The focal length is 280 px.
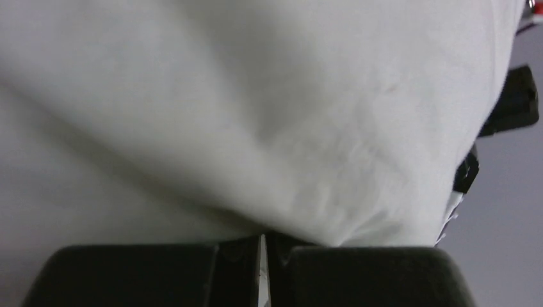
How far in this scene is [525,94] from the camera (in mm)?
312

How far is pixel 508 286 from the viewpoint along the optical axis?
570 millimetres

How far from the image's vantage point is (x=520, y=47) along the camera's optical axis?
0.546 metres

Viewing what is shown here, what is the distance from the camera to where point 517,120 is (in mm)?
329

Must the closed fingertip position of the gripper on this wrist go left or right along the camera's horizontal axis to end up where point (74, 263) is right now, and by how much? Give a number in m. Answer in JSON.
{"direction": "left", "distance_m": 0.020}

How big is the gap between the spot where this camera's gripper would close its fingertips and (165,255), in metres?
0.117

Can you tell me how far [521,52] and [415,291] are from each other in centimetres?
74.9

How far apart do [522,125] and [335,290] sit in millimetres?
433

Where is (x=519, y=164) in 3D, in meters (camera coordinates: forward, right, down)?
(0.575, 0.534, 0.018)

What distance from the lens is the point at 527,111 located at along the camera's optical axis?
12.58 inches

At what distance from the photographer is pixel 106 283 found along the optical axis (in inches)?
1.19

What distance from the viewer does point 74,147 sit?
67 millimetres

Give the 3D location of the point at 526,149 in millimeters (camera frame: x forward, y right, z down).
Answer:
(566, 540, -13)

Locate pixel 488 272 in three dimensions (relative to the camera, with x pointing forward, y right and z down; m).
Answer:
(0.585, 0.475, 0.250)

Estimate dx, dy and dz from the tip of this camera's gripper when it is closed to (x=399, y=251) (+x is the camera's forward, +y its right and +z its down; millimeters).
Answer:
(-115, 19, -6)

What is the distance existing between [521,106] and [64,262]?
1.432 ft

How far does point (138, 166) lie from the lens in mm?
69

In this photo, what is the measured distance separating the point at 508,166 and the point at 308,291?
0.755 metres

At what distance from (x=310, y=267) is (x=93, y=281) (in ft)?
0.080

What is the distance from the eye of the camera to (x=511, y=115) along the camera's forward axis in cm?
32.7
